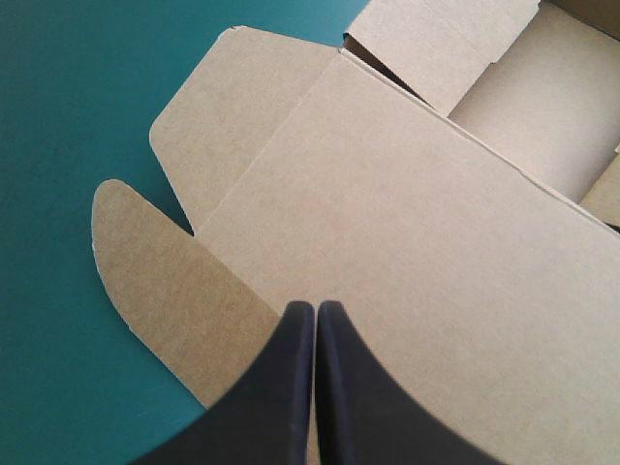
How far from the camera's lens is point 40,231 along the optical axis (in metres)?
0.437

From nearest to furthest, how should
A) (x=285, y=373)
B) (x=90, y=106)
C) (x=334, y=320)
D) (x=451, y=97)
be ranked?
(x=285, y=373) < (x=334, y=320) < (x=451, y=97) < (x=90, y=106)

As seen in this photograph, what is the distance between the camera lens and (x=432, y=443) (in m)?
0.065

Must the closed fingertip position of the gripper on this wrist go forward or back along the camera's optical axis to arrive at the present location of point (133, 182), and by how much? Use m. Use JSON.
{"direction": "forward", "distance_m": 0.321}

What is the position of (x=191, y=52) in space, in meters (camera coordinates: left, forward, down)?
(0.118, 0.484, -0.158)

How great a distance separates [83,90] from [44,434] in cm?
31.3

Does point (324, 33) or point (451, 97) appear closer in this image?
point (451, 97)

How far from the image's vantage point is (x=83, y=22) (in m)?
0.507

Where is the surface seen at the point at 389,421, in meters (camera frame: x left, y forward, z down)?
(-0.012, 0.070, 0.031)

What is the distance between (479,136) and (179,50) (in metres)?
0.303

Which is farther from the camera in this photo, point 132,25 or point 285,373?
point 132,25

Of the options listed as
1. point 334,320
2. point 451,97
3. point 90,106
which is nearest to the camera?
point 334,320

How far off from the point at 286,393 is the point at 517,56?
453mm

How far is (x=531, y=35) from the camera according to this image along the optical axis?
45.3 centimetres

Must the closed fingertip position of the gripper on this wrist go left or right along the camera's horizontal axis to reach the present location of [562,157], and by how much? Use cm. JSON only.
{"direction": "right", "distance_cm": 21.5}

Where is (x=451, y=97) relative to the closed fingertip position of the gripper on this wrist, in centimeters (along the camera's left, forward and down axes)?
(-11.6, 27.1, -12.4)

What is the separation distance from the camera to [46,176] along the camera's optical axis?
1.489ft

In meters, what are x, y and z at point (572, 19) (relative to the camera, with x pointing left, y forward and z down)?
(-0.247, 0.454, -0.178)

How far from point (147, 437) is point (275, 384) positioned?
13.73 inches

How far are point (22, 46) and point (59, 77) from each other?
62 millimetres

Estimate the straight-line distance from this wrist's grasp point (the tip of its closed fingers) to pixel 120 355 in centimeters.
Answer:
32.7

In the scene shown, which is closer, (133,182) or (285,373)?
(285,373)

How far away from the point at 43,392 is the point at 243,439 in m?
0.404

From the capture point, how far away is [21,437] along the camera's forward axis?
38.2 centimetres

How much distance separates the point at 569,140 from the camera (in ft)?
1.367

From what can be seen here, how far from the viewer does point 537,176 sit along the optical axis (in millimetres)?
409

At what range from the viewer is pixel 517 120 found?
0.428 meters
